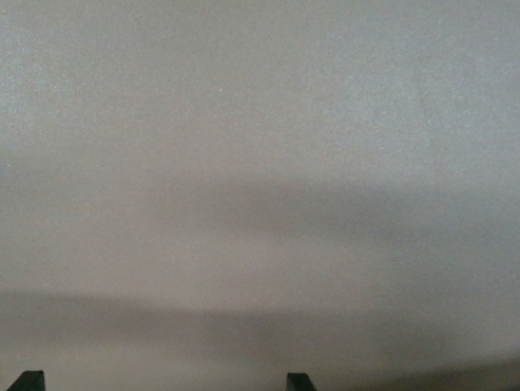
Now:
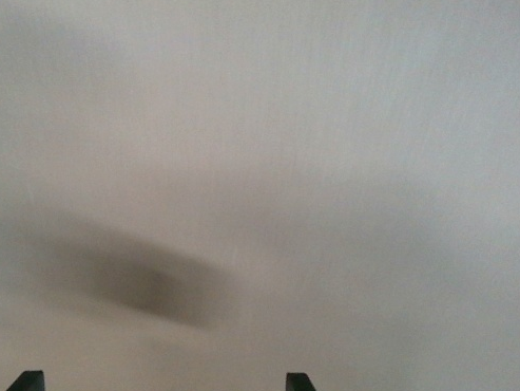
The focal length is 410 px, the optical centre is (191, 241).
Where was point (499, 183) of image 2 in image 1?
out of view
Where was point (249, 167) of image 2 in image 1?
[509, 339]
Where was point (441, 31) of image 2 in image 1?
out of view
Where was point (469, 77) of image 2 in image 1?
out of view
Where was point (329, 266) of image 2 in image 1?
out of view
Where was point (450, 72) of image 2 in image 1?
out of view
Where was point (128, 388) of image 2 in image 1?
out of view
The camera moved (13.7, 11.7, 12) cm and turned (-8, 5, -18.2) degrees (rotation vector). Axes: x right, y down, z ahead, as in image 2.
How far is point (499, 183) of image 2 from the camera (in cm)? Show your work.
In image 1: out of view, so can't triangulate
Depth ≈ 18.2 cm
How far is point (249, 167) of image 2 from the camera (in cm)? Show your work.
In image 1: (509, 339)
Lens distortion: small
Corrected for the turn = (509, 339) rotated by (8, -5, 18.2) degrees = (413, 357)
Shift in y = 357 - 167 = 190 px
Pixels from centre = 357 - 241 = 116 px
Depth = (focal length × move down - pixels from centre × move ahead) / shift = (410 × 11.7 - 116 × 12) / 190 = (4797 - 1392) / 190 = 3405 / 190 = 17.9 cm
